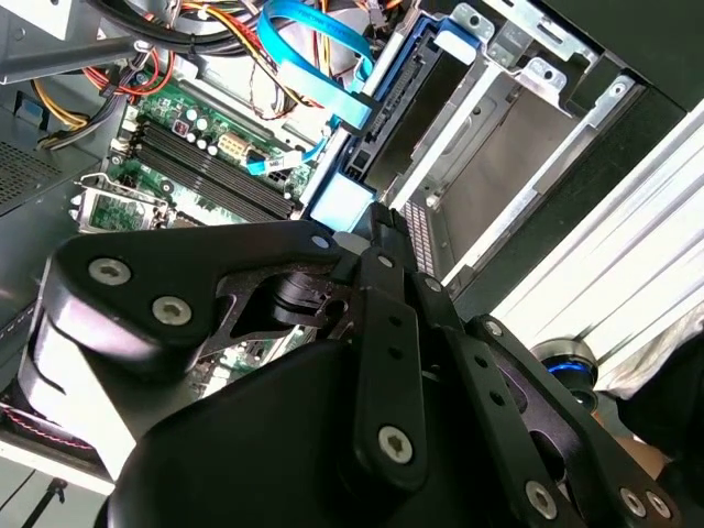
Of pixel (466,295) and pixel (310,476), the lower depth value goes to pixel (310,476).
Relative to pixel (267,237), the disk at (413,105) is further back by 7.5 centimetres.
The Euclidean distance from pixel (466,295) to the disk at (413,105) measures 8.9 centimetres.
Looking through the camera, pixel (175,201) is about 36.6 centimetres away.
